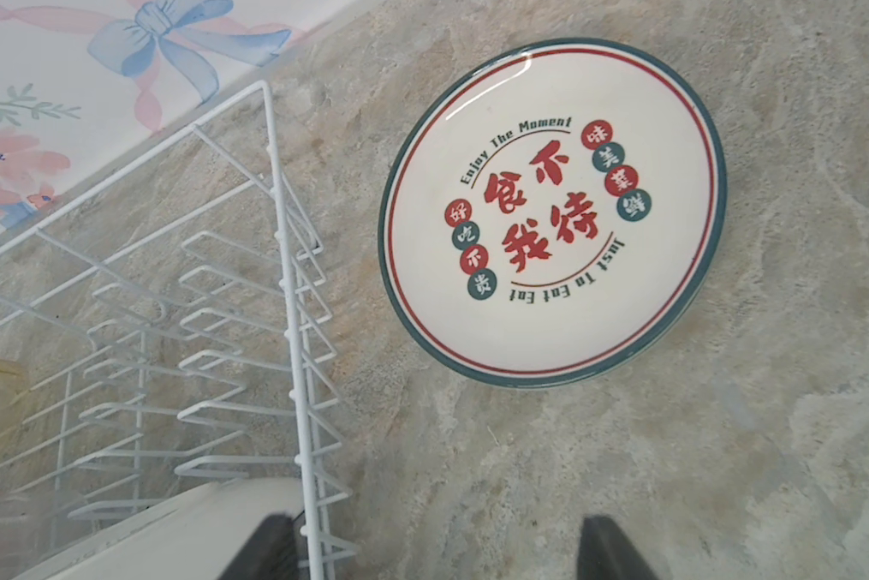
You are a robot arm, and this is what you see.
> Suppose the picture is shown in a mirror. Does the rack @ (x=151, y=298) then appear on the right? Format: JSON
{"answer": "yes"}
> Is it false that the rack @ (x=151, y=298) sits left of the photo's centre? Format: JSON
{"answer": "no"}
